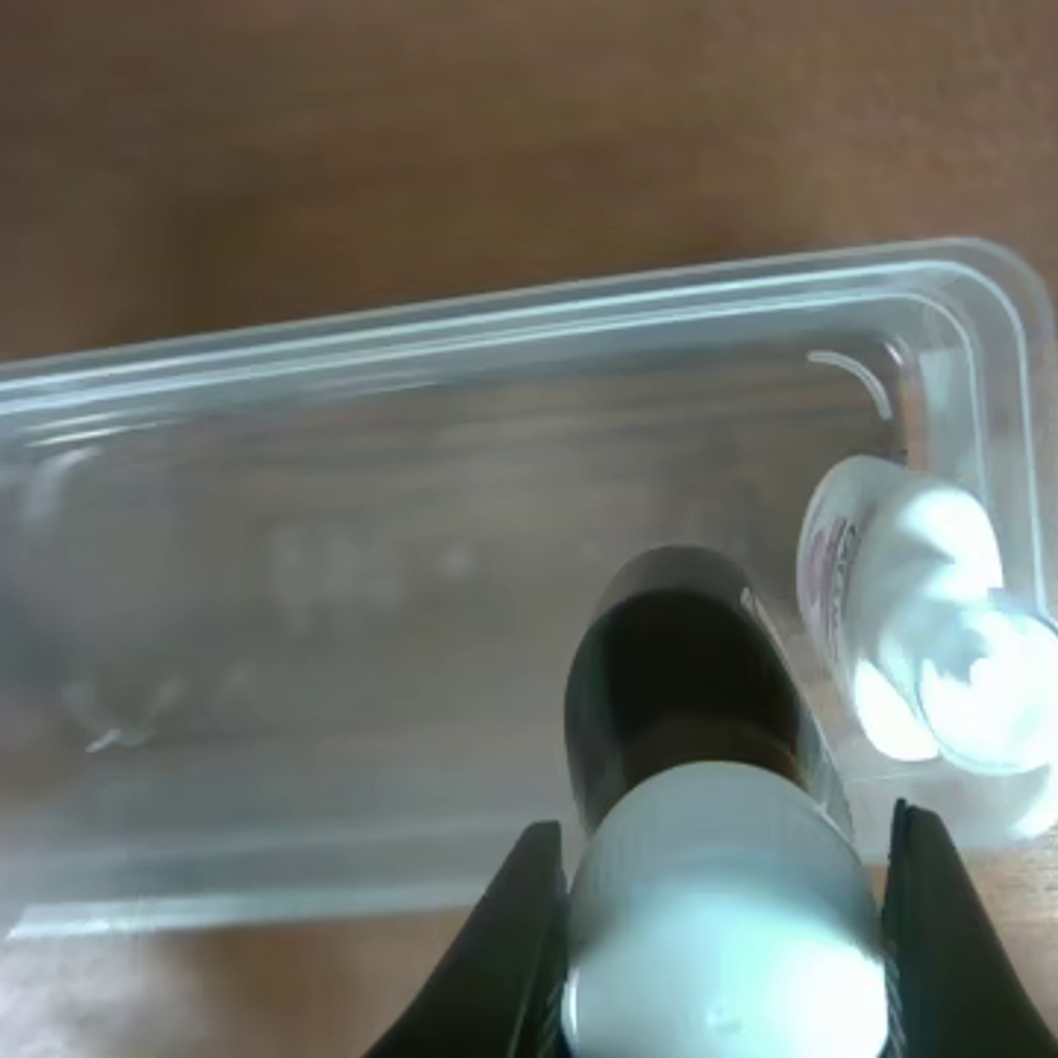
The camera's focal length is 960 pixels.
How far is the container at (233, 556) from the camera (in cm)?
32.6
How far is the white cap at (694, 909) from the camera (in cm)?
7.6
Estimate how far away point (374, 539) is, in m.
0.314
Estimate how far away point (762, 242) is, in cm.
29.4
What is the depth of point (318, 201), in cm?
30.1
